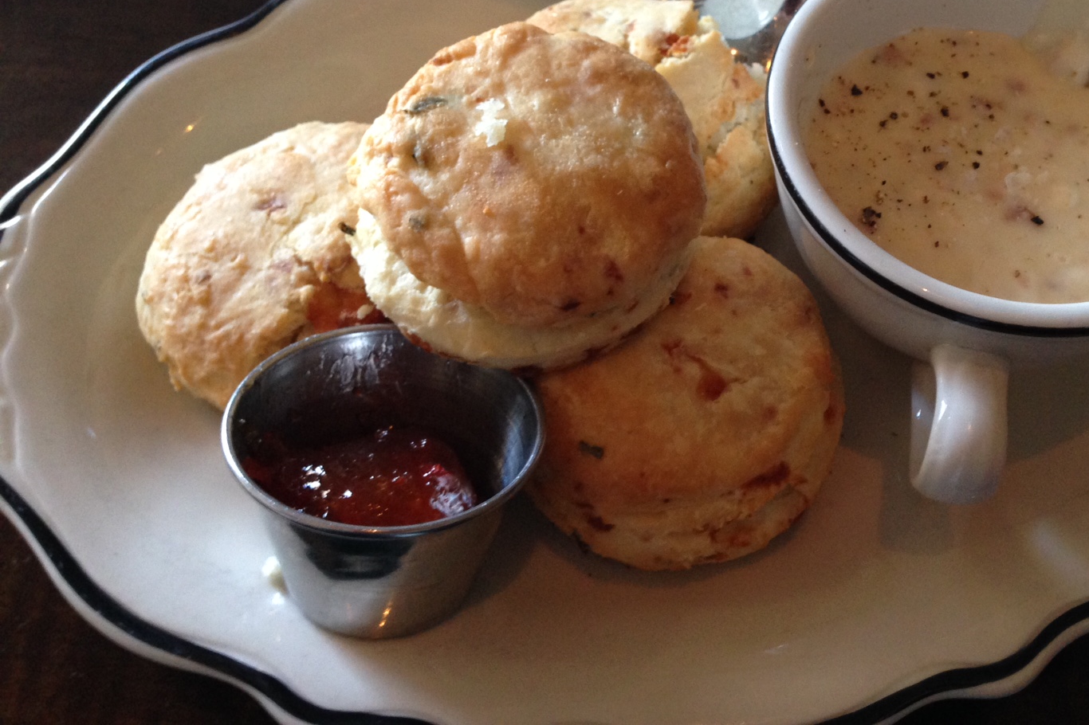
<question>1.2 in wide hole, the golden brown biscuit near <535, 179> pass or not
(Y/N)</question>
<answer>N.</answer>
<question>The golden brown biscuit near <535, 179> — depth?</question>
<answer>9.1 in.</answer>
